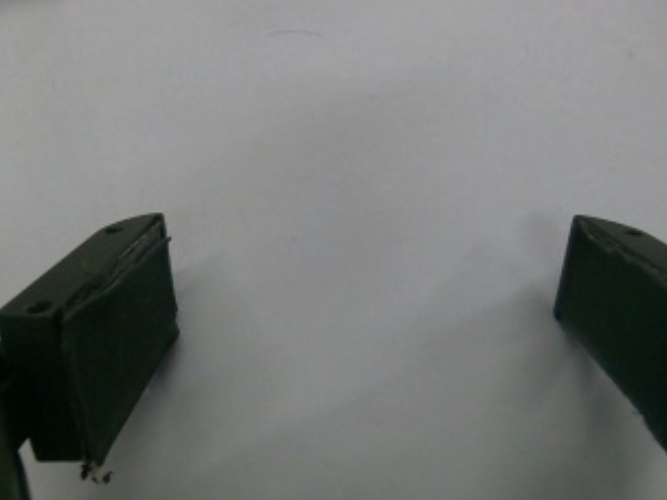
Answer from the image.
The z-distance from the camera to point 665,441 is 6.7 centimetres.
Measured point to point, point 477,174 and point 444,128 are 1.6 centimetres apart.
In camera coordinates, point 317,229 has a depth of 11.4 centimetres.
Point 477,174 is more remote from the camera than point 145,264 by 3.8 centimetres.
Relative to point 490,437, point 608,163 is further back by 2.6 centimetres.
The estimated distance from point 317,229 to point 665,441 is 7.7 centimetres.
